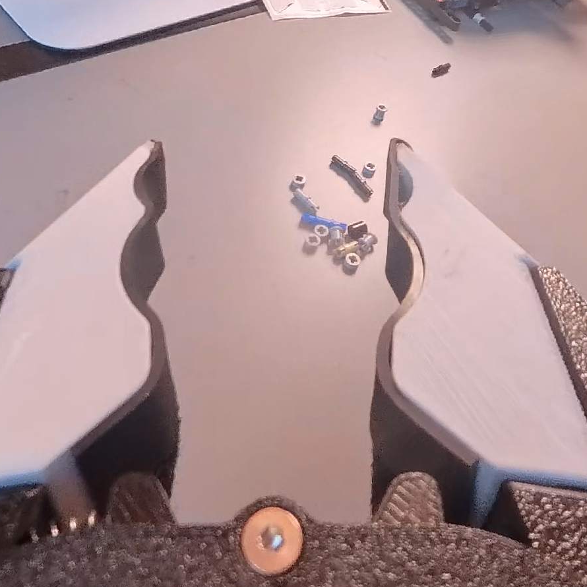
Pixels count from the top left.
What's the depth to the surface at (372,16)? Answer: Roughly 396 mm
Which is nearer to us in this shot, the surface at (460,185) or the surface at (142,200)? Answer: The surface at (142,200)
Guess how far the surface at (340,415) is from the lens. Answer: Roughly 226 mm
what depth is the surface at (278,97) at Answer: Roughly 324 mm
